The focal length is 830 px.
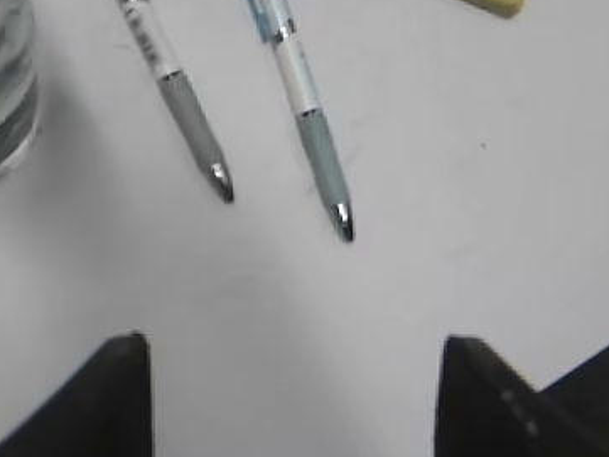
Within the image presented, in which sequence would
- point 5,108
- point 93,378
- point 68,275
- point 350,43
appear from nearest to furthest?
point 93,378
point 5,108
point 68,275
point 350,43

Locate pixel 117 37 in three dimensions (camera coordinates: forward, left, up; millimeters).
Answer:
(318, 73, 74)

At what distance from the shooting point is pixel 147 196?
0.316 meters

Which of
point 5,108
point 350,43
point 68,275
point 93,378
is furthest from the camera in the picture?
point 350,43

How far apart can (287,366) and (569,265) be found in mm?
133

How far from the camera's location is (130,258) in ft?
1.023

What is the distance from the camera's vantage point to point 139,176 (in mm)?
316

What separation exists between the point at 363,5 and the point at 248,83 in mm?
63

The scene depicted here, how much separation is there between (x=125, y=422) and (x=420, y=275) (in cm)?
25.4

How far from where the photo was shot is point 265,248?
12.90 inches

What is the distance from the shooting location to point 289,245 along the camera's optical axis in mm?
331

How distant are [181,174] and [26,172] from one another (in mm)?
58

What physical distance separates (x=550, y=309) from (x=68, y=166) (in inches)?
8.23

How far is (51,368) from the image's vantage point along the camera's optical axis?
0.300m

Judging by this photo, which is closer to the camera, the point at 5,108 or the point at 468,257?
the point at 5,108

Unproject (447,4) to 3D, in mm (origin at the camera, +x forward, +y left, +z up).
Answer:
(362, -63, 99)

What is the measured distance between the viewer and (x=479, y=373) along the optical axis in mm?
106

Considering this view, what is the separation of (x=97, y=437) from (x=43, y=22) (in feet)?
0.834

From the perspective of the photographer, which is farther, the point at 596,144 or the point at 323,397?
the point at 596,144

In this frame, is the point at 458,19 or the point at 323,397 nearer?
the point at 323,397

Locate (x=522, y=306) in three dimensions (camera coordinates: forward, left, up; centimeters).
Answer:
(35.8, -9.2, -3.2)

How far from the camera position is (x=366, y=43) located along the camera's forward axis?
0.349m

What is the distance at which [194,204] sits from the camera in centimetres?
32.1
